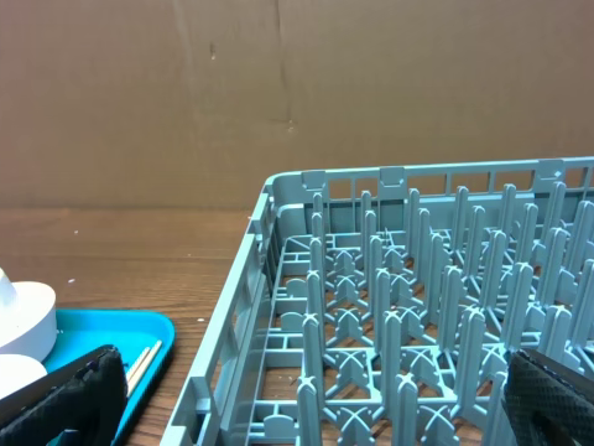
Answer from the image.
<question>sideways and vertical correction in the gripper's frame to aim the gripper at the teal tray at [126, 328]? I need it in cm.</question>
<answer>18.7 cm to the left, then 19.0 cm down</answer>
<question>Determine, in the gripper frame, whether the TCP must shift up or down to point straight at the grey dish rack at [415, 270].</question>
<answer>down</answer>
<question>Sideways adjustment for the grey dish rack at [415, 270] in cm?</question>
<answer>10.9 cm to the right</answer>
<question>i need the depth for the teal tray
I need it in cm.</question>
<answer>about 39.6 cm</answer>
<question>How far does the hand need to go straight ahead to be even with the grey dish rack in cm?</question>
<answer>about 31.0 cm</answer>
